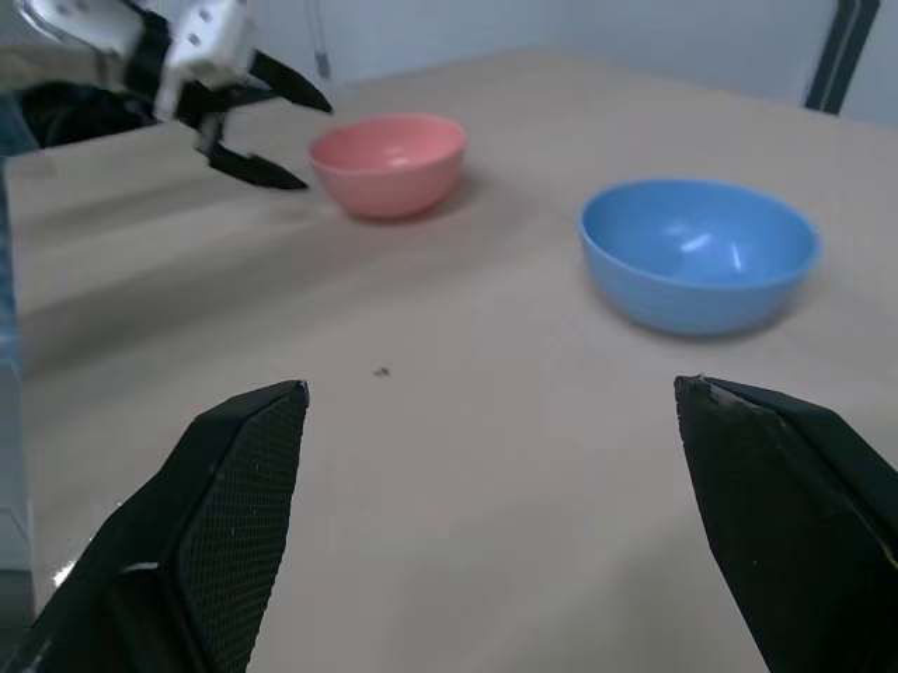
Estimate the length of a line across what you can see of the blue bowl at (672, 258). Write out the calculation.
Physical span ≈ 11.2 cm
Edge pixels: (585, 258), (818, 258)
Span in pixels = 818 − 585 = 233 px
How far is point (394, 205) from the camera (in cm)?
41.7
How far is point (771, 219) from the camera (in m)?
0.331
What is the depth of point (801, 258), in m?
0.293
